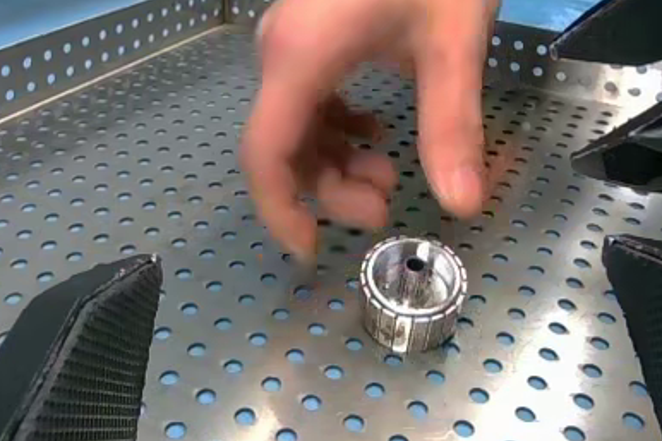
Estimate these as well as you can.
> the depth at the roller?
approx. 23.9 cm
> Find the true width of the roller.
approx. 3.6 cm
